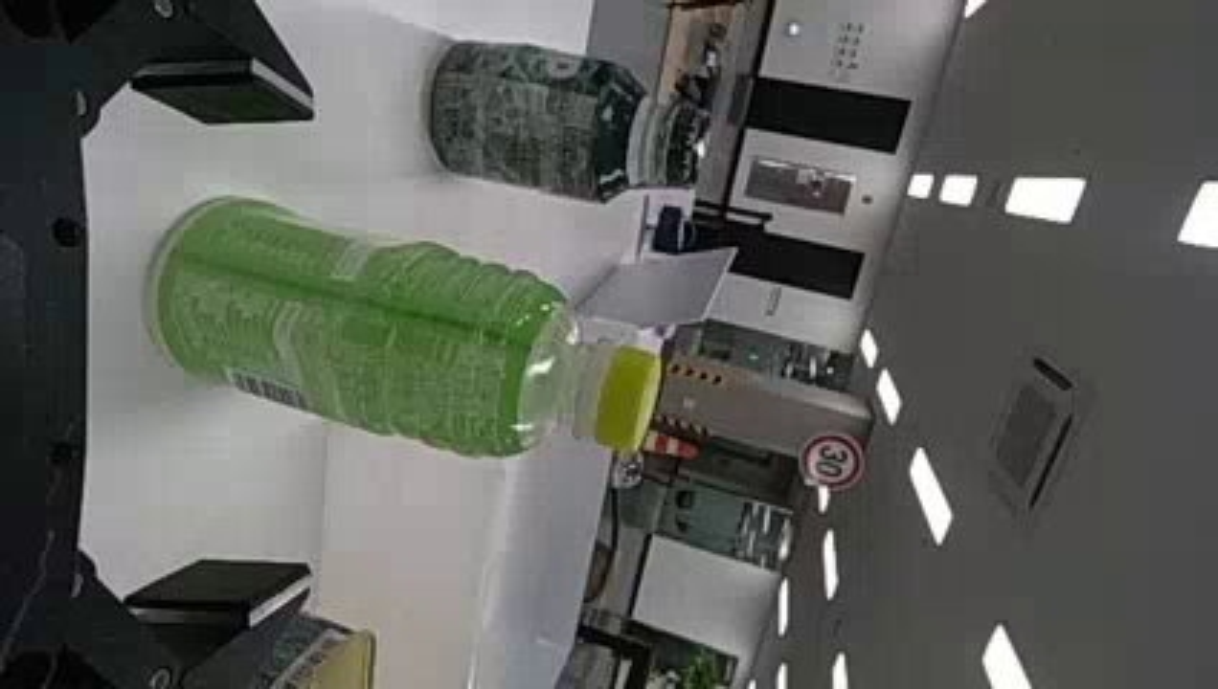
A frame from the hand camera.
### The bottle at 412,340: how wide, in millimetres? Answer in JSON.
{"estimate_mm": 58}

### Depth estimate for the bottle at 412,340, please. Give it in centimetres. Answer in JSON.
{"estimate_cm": 16.8}

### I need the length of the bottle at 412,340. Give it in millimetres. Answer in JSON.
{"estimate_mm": 156}

